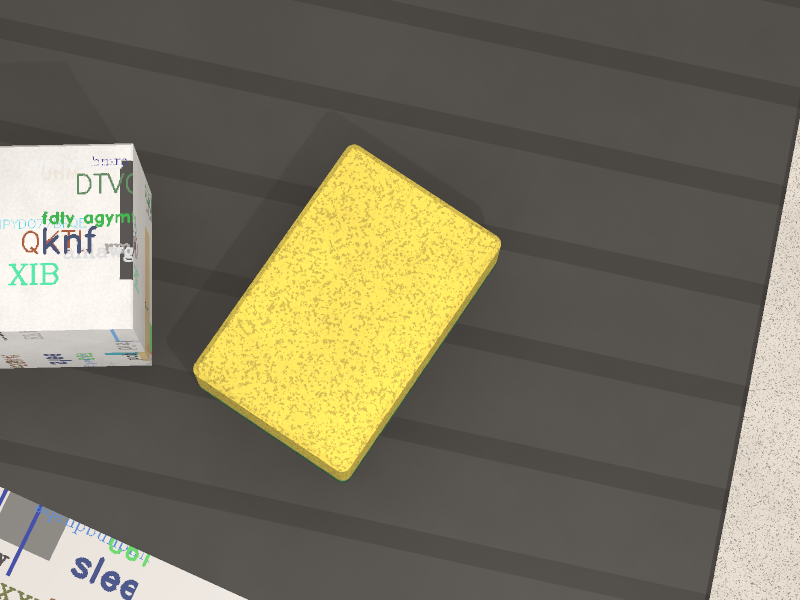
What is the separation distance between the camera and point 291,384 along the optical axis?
81.5 centimetres

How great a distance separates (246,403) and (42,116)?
0.148m

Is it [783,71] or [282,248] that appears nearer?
[282,248]

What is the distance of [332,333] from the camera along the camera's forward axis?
819 millimetres

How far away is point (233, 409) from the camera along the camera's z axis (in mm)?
842

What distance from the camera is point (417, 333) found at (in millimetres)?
820

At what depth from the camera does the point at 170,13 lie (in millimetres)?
880

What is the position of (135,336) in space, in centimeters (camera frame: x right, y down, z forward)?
(-9.4, 1.3, 79.4)

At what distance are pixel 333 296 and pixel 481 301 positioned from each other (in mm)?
66

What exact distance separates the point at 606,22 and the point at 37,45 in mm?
224

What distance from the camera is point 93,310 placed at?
780 mm

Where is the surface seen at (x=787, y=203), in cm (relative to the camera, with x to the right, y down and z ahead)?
(29.6, -7.4, 170.7)

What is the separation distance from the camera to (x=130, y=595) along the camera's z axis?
32.77 inches

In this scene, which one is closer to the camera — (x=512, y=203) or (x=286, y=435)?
(x=286, y=435)

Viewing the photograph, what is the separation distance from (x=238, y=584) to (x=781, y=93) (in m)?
0.284

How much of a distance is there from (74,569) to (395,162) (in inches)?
7.79

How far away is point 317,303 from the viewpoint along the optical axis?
0.821 m

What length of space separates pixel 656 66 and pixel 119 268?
235 mm

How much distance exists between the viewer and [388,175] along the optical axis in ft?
2.729

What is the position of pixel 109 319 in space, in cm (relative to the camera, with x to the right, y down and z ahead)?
(-10.1, 0.7, 78.0)
